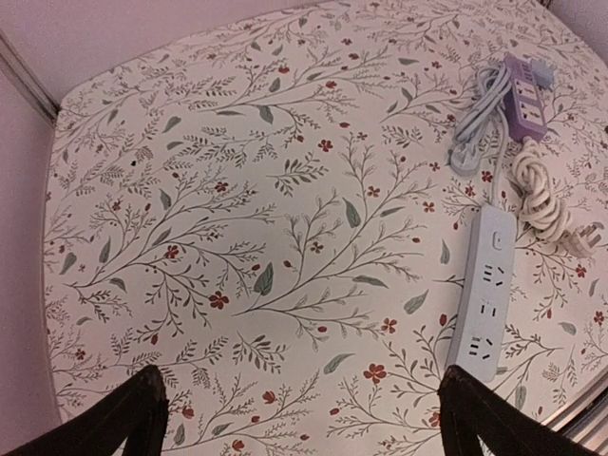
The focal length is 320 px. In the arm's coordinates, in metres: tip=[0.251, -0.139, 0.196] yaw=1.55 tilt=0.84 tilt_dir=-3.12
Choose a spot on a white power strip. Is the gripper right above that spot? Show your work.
White power strip: pixel (484, 298)
Going straight down, the gripper lands at: (312, 368)
Error right in the image ≈ 0.160 m
Error up in the image ≈ 0.052 m
Image right, in the arm's axes = (cos(yaw), sin(yaw)) = (cos(1.55), sin(1.55)) = (0.021, 1.000)
Image up, in the arm's axes = (-sin(yaw), cos(yaw)) = (-1.000, 0.021)
Move = error right × image right + error up × image up = 0.160 × (0.021, 1.000) + 0.052 × (-1.000, 0.021) = (-0.049, 0.161) m
Goal = tip + move = (0.251, -0.139) + (-0.049, 0.161) = (0.202, 0.022) m
Distance to move = √((-0.049)² + 0.161²) = 0.168 m
Lined up (within 0.02 m)? 0.168 ≥ 0.02, so no
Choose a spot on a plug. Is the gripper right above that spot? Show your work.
Plug: pixel (577, 242)
Going straight down, the gripper lands at: (312, 368)
Error right in the image ≈ 0.285 m
Error up in the image ≈ 0.097 m
Image right, in the arm's axes = (cos(yaw), sin(yaw)) = (cos(1.55), sin(1.55)) = (0.021, 1.000)
Image up, in the arm's axes = (-sin(yaw), cos(yaw)) = (-1.000, 0.021)
Move = error right × image right + error up × image up = 0.285 × (0.021, 1.000) + 0.097 × (-1.000, 0.021) = (-0.091, 0.287) m
Goal = tip + move = (0.251, -0.139) + (-0.091, 0.287) = (0.160, 0.148) m
Distance to move = √((-0.091)² + 0.287²) = 0.301 m
Lined up (within 0.02 m)? 0.301 ≥ 0.02, so no
